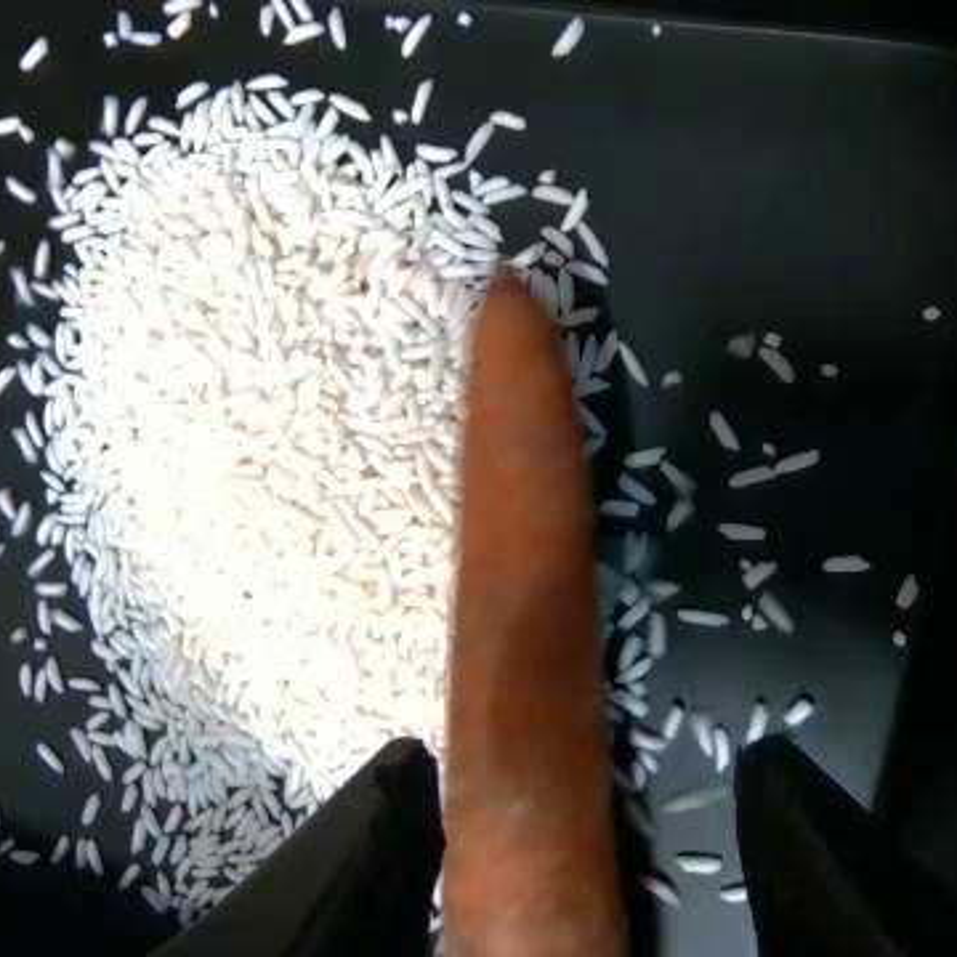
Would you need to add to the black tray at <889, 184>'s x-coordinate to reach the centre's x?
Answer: No.
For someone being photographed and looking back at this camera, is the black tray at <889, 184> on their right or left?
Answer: Left.
